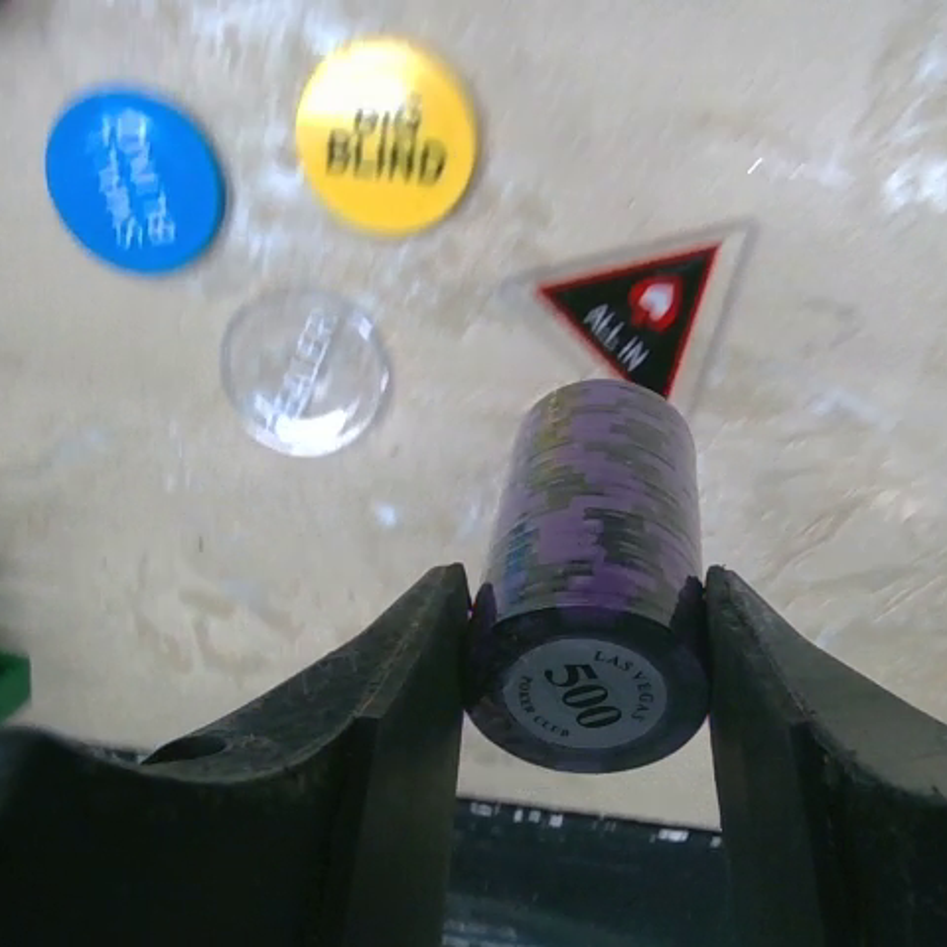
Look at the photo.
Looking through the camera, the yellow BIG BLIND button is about nine inches away.
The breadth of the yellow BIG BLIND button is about two inches.
